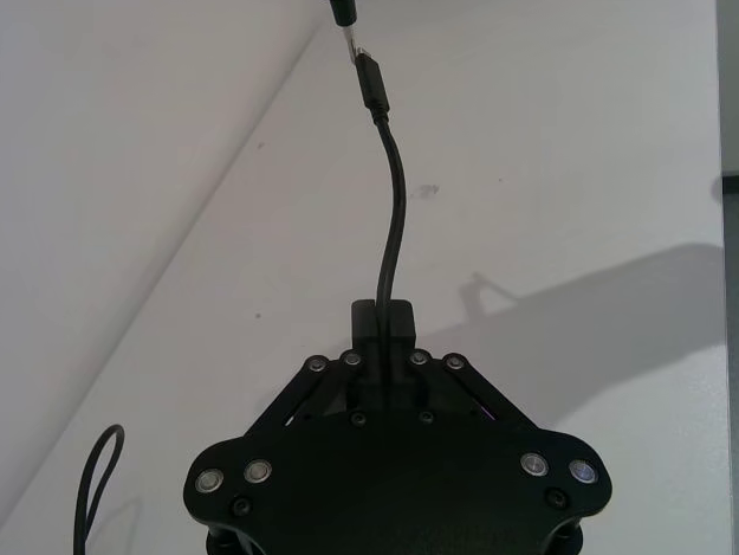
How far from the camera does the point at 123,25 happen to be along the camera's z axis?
46.7 centimetres

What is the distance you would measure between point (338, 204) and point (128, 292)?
0.843 ft

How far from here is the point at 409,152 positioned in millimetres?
455

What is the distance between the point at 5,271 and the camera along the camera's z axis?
400 mm

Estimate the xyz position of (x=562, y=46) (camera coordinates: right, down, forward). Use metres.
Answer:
(0.184, -0.221, 0.446)

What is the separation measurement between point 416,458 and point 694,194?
0.291 metres

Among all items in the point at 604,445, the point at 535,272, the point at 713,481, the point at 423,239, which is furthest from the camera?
the point at 423,239

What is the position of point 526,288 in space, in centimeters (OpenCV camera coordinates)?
(10.5, 0.7, 31.0)

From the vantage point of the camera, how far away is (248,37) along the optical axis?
0.627 metres

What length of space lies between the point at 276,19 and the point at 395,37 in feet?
0.606

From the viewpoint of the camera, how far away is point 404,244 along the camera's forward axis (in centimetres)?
38.5

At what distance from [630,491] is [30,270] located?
19.20 inches

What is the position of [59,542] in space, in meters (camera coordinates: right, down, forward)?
(-0.245, 0.209, 0.360)

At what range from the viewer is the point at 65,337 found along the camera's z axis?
1.485 ft

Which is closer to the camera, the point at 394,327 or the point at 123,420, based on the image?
the point at 394,327

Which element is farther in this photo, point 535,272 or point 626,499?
point 535,272

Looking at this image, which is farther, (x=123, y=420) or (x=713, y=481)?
(x=123, y=420)

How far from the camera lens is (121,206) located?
490mm

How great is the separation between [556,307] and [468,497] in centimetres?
22.4

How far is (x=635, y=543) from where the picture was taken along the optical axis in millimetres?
207

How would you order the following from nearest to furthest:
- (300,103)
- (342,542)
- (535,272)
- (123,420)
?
(342,542) < (535,272) < (123,420) < (300,103)

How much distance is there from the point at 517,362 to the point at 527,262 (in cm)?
7.6

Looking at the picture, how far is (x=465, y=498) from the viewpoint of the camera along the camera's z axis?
9.3 cm
